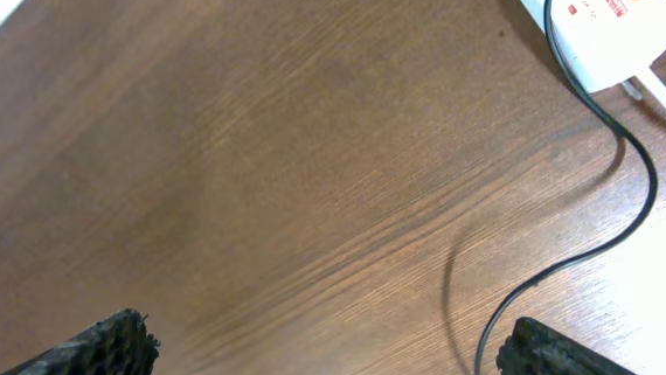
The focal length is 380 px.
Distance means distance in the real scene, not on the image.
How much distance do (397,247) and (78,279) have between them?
0.33 m

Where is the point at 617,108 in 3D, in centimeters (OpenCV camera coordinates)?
(21.3, -6.0, 28.4)

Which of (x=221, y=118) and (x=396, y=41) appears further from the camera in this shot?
(x=221, y=118)

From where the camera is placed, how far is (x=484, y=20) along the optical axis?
30.0 cm

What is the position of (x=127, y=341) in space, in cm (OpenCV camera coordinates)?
(-4.6, 3.5, 8.4)

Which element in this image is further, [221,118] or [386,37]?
[221,118]

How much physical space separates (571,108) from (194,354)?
0.40 meters

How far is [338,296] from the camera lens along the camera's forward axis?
33.3 cm

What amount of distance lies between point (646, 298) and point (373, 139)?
0.24 metres

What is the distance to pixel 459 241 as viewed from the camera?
310 mm

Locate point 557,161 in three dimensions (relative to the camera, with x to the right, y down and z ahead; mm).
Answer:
(174, -20, 293)

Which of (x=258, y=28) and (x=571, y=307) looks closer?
(x=571, y=307)

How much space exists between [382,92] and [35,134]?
36.2 cm

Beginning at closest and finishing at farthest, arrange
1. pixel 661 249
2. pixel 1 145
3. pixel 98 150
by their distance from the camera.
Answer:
pixel 661 249 → pixel 98 150 → pixel 1 145

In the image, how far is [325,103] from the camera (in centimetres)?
32.9

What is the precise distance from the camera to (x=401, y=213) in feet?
1.05

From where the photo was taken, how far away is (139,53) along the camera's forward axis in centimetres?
36.4

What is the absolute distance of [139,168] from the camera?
1.211 feet

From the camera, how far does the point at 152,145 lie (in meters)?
0.36

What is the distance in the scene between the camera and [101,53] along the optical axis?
1.224 feet

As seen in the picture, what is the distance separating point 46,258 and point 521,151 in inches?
18.73

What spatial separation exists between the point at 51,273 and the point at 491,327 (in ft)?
1.44

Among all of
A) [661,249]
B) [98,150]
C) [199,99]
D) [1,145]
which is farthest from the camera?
[1,145]
